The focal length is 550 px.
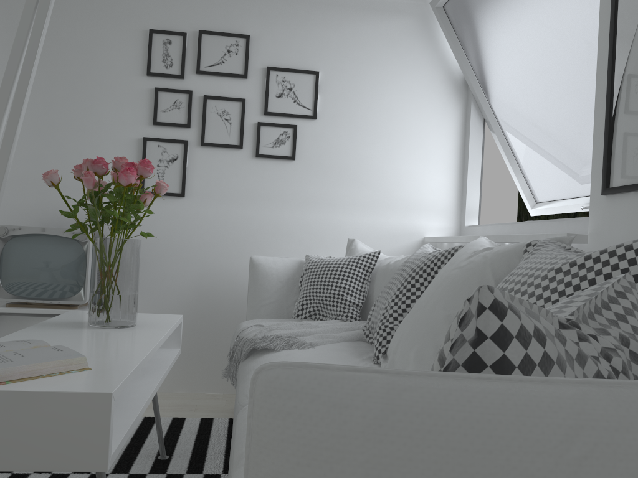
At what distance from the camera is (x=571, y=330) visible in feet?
1.69

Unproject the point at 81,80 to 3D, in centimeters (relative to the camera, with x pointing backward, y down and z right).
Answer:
(-293, -84, -126)

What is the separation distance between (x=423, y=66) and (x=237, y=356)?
1982mm

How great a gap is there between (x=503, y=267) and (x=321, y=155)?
1.79m

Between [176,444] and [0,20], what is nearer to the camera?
[176,444]

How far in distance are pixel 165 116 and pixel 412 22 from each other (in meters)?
1.49

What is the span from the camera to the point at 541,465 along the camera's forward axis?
0.29 m

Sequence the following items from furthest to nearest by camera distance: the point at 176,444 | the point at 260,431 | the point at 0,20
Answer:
the point at 0,20 > the point at 176,444 > the point at 260,431

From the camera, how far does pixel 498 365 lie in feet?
1.30

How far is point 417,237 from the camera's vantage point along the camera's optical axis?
3149 mm

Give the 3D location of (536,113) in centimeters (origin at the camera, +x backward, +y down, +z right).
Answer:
(-270, -61, 106)

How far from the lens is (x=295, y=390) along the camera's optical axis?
31cm

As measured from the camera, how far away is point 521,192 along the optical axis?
3.13 metres

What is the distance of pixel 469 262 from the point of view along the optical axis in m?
1.56

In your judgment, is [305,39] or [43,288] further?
[305,39]

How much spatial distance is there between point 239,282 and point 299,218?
48cm

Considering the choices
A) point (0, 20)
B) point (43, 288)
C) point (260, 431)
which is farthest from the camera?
point (0, 20)

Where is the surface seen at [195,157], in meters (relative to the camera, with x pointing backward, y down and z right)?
(-3.00, -0.44, -0.67)

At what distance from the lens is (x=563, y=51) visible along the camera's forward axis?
7.60ft

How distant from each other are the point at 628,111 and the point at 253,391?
1.62 metres

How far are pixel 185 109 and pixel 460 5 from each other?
1.55 m

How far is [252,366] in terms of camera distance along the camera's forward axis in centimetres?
190

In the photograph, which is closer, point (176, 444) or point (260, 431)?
point (260, 431)
